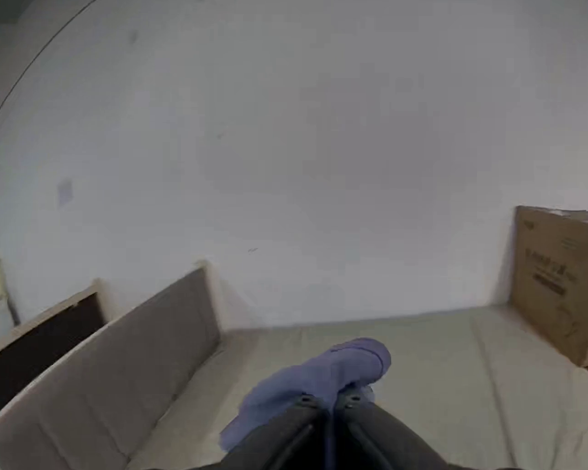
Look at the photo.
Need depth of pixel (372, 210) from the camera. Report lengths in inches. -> 42.3 inches
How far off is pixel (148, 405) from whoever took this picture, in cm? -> 64.3 centimetres
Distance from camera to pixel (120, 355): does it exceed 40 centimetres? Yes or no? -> Yes
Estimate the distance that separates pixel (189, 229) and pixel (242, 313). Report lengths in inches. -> 19.4 inches
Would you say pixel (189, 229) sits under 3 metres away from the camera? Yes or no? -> Yes
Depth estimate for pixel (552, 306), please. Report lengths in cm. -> 64.2 centimetres
